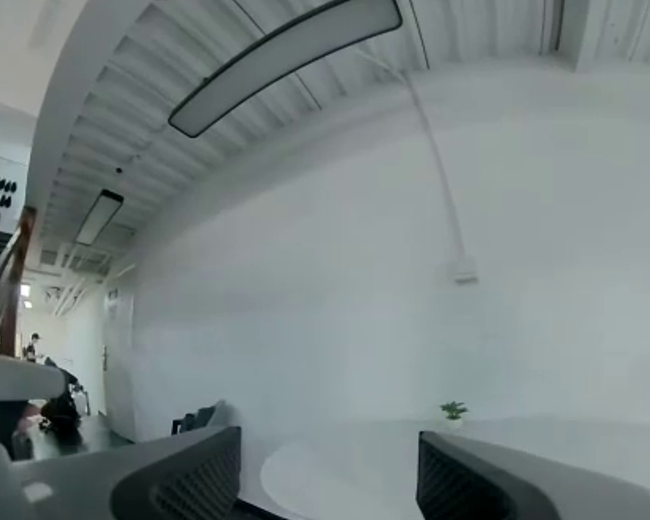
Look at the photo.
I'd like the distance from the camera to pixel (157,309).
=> 1.78 meters.
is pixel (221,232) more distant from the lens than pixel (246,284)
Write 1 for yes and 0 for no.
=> 1
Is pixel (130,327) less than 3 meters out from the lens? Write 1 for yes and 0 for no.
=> 1
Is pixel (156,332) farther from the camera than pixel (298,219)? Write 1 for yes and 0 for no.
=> 1
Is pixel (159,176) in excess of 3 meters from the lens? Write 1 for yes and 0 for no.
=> 0
